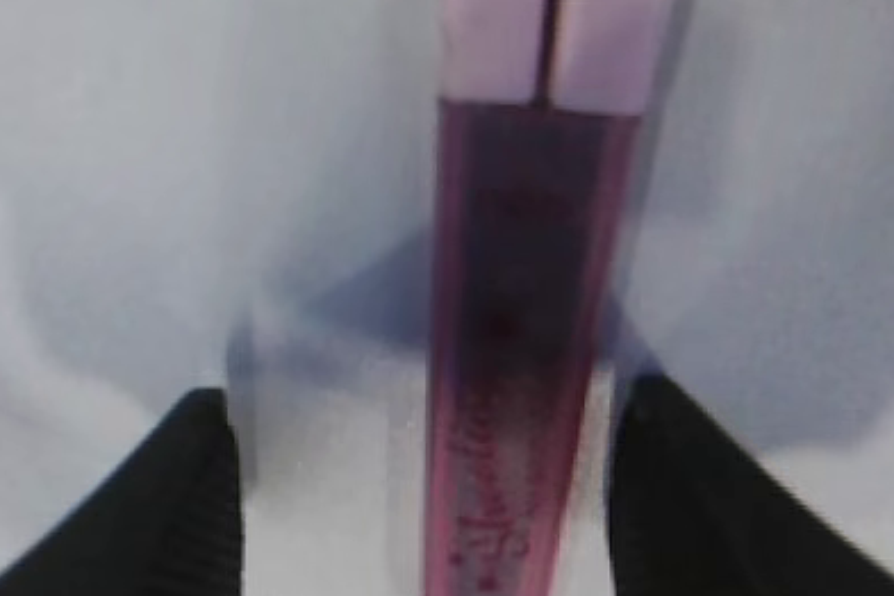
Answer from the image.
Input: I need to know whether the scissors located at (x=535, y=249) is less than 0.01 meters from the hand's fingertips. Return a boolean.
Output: False
